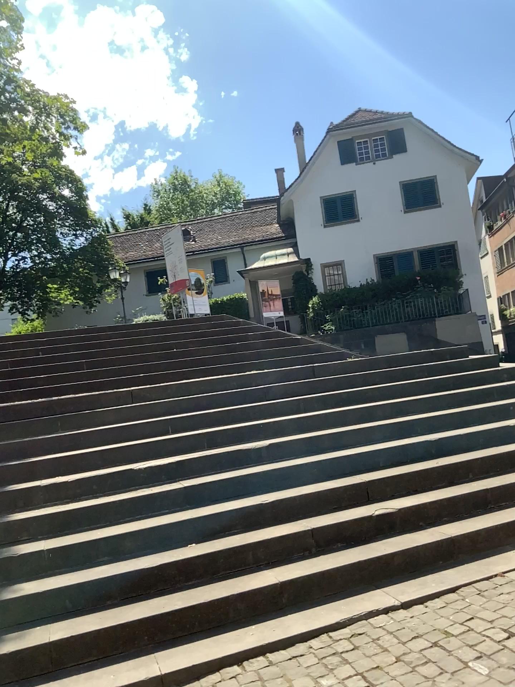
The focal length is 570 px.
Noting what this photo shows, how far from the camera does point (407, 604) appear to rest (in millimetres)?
3029

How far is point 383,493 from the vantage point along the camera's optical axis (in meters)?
4.17

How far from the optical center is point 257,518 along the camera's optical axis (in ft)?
12.7

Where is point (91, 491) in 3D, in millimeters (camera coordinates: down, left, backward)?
(1079, 1208, -4129)

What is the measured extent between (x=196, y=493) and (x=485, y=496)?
213 centimetres

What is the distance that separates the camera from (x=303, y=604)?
3141 millimetres

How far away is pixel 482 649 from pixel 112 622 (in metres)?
1.80

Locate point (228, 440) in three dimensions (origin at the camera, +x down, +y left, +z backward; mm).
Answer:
(854, 265, -4957)

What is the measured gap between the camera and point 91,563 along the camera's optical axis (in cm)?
340

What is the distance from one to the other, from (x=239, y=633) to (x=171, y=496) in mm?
1338

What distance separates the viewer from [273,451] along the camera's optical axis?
4801 millimetres

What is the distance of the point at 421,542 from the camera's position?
3.66 m

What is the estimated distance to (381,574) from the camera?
337 centimetres

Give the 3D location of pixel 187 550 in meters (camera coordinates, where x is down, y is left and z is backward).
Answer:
(1.28, 0.43, -3.51)

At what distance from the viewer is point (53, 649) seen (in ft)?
9.15
